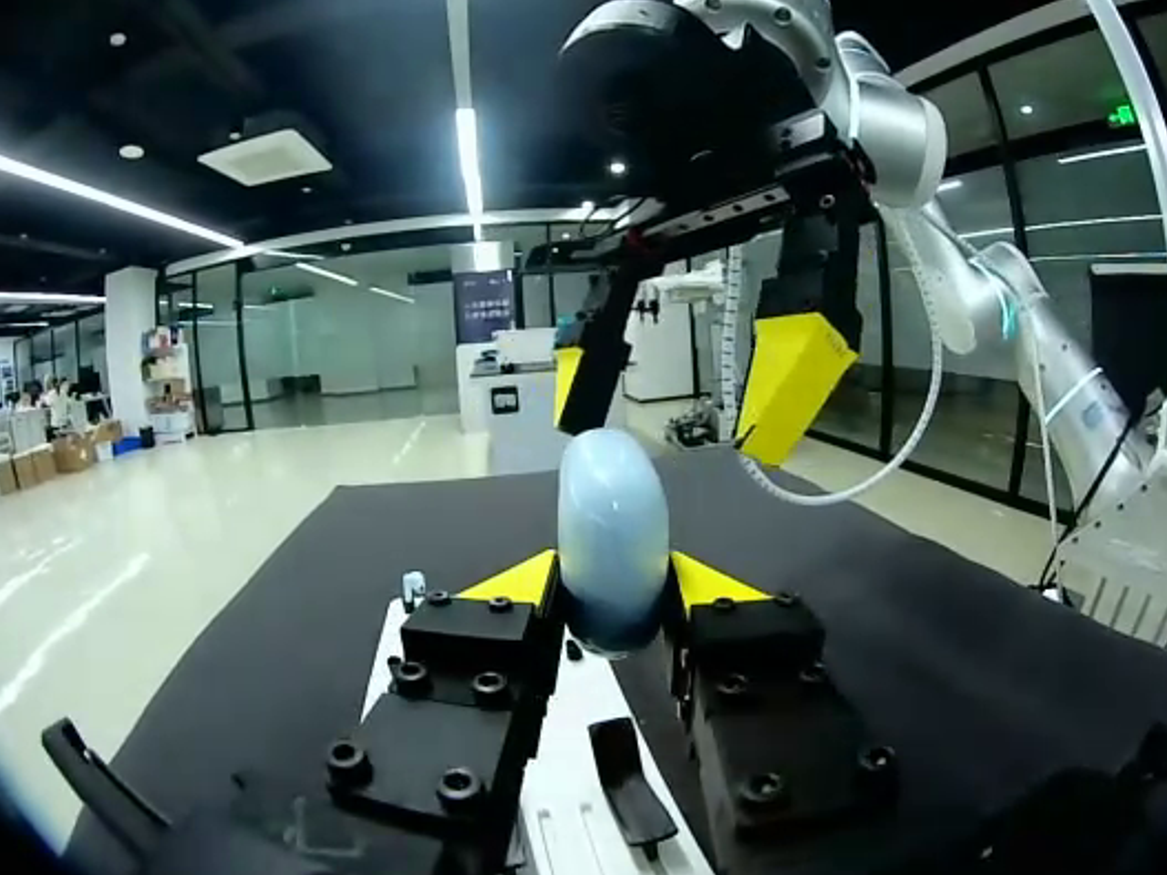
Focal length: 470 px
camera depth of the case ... 9.4 cm.
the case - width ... 2.4 cm.
